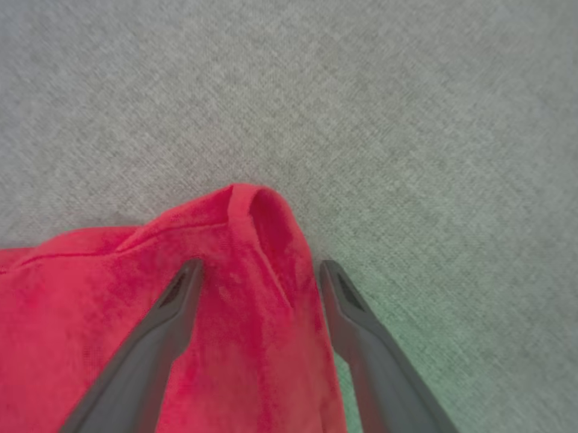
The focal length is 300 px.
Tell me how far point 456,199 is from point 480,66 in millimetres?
58

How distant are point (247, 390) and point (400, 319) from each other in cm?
5.9

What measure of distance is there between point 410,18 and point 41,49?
0.14m

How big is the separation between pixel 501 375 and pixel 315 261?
0.08 metres

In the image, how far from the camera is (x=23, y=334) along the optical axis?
0.09 meters

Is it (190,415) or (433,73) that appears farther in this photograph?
(433,73)

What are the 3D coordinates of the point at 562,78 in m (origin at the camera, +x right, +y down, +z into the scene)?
(0.116, -0.059, 0.134)

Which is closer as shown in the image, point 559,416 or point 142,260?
point 142,260

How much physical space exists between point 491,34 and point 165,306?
0.16 m

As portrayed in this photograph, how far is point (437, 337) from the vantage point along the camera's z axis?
0.371 ft

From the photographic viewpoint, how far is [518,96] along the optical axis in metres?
0.13

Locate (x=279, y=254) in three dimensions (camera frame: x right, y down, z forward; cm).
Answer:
(-0.3, 1.3, 10.3)

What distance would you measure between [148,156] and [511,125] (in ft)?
0.46

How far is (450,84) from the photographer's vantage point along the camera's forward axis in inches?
4.84

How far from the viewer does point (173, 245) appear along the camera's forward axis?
0.10 metres

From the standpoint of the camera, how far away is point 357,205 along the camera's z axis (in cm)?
11.2

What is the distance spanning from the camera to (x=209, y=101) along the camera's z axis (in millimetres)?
107

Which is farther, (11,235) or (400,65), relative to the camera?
(400,65)

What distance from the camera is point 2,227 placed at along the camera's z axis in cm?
9.5

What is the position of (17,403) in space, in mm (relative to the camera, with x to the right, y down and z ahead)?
(-94, 65, 91)

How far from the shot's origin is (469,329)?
115mm
